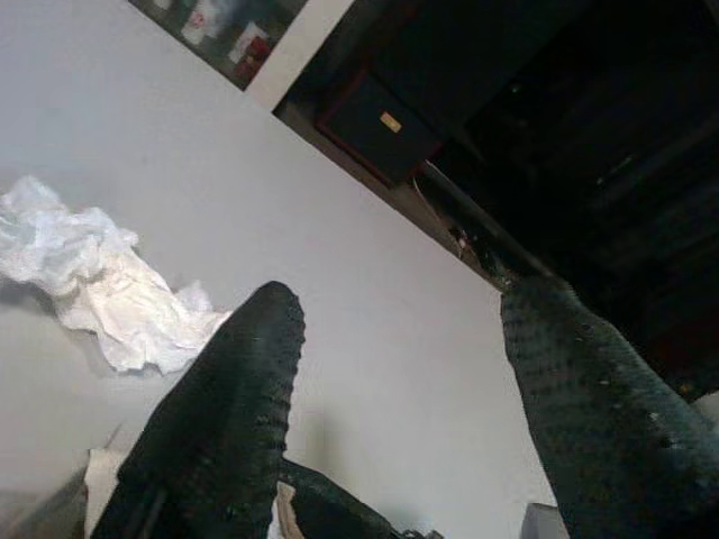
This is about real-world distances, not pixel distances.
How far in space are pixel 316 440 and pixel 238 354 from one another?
163 millimetres

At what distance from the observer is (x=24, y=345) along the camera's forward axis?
5.99 inches

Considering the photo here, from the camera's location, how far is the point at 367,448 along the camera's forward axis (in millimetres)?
239

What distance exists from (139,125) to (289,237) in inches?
4.83

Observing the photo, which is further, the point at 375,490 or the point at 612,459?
the point at 375,490

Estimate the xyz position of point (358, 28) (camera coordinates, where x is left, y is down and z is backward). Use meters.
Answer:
(0.010, -0.505, -0.945)

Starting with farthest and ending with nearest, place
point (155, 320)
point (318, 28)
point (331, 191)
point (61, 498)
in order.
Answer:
point (318, 28) → point (331, 191) → point (155, 320) → point (61, 498)

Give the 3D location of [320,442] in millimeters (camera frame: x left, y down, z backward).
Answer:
(21, 83, -219)

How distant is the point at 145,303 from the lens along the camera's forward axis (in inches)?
7.50

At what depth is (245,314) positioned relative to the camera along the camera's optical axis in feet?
0.265

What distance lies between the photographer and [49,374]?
152mm

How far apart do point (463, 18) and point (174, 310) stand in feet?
2.918

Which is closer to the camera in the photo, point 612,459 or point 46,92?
point 612,459

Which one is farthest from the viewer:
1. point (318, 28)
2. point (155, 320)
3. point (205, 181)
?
point (318, 28)

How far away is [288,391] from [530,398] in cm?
4.5

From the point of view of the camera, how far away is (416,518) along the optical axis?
23.0 cm

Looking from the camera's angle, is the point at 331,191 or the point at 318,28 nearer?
the point at 331,191

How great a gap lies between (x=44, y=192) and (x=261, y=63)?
802 mm

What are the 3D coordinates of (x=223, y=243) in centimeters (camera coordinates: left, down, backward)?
(8.4, -1.6, -27.3)

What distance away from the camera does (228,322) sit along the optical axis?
7.9cm

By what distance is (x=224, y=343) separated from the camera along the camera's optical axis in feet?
0.238

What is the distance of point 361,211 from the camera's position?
1.617 feet

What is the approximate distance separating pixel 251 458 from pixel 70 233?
0.518ft
